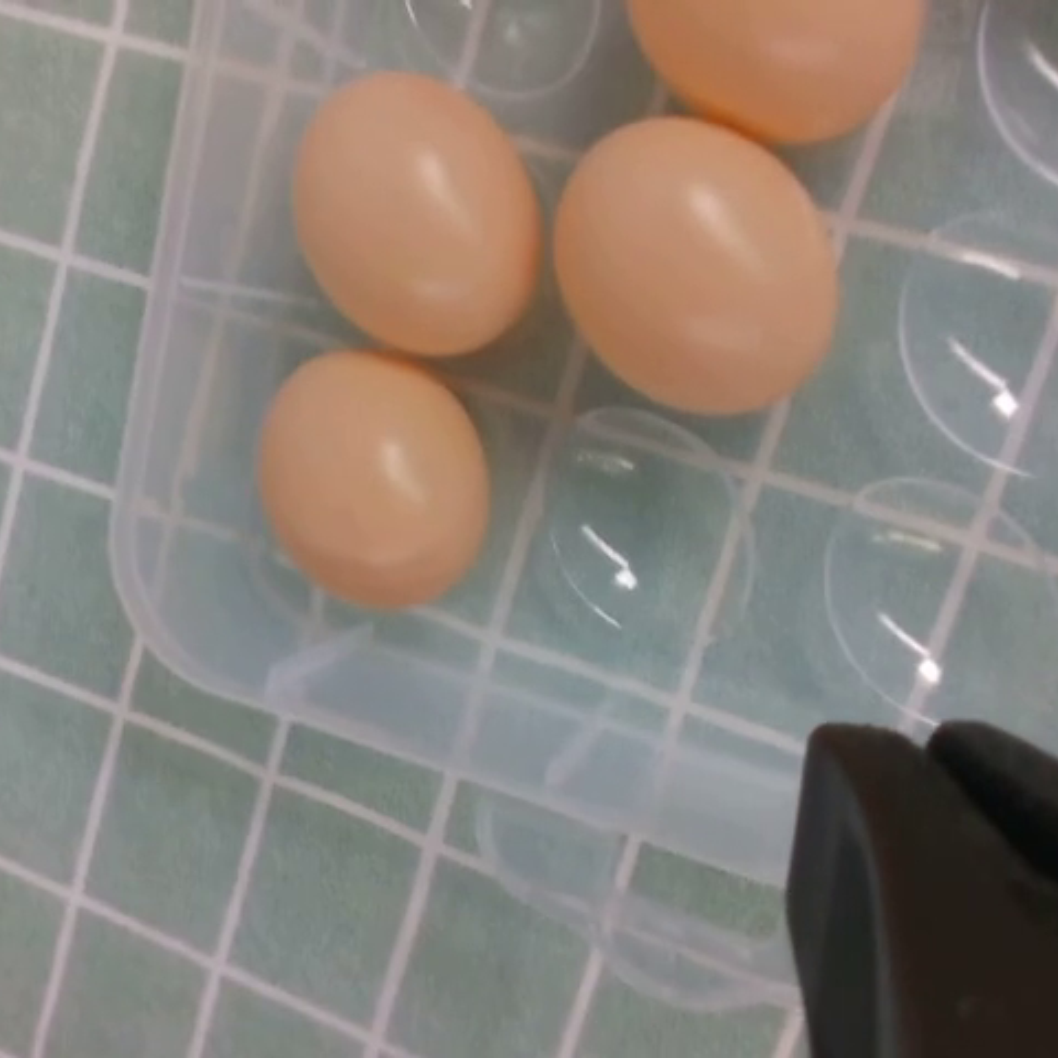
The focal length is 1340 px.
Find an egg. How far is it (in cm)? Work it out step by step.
Location: (419, 230)
Endpoints: (338, 90), (493, 337)
Span in the image = √((493 - 338)² + (337 - 90)²) = 292 px
Real span ≈ 5.0 cm
Distance from the camera = focal length · real span / span in the image = 1340 · 5.0 / 292 = 22.9 cm
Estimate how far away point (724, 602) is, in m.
0.255
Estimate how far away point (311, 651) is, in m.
0.282
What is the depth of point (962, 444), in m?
0.243
